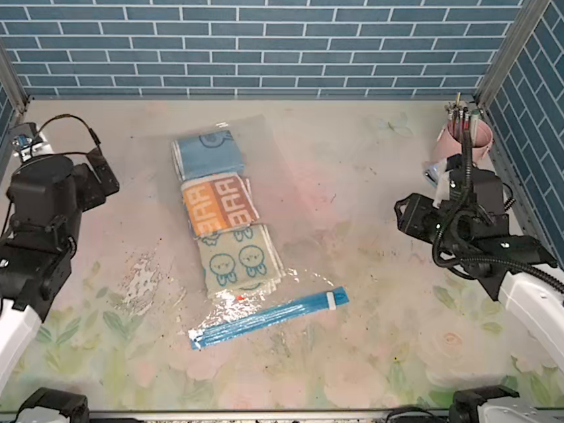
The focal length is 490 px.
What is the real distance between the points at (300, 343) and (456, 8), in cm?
77.4
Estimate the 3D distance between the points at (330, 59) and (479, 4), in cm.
34.1
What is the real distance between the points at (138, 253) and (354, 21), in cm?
68.6
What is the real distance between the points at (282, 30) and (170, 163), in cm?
39.6
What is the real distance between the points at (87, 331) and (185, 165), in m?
0.388
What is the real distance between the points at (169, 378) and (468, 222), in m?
0.538
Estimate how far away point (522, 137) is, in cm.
112.7
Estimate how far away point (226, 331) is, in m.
0.865
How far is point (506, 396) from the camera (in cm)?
66.2
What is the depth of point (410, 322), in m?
0.881
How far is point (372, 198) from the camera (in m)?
1.069
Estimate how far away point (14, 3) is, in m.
1.065
